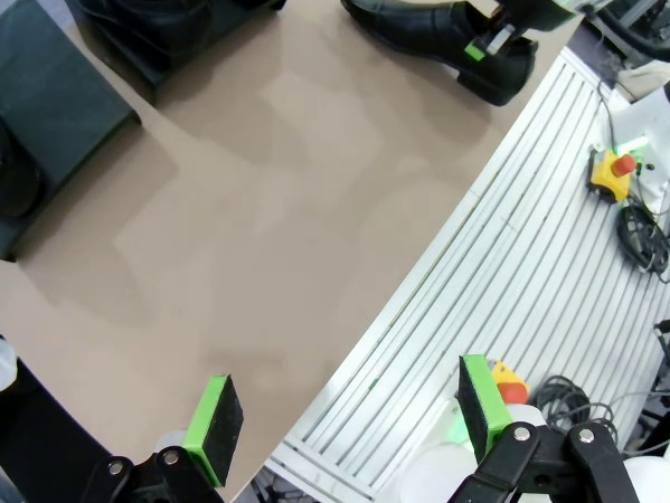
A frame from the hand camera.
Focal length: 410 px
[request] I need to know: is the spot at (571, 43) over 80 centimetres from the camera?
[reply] yes
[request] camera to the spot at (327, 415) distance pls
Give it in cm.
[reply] 54.2 centimetres
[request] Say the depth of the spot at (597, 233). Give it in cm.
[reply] 68.3 centimetres
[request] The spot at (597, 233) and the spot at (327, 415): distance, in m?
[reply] 0.610 metres
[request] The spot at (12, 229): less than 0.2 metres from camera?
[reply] no
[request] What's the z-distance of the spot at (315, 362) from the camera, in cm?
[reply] 41.5 centimetres
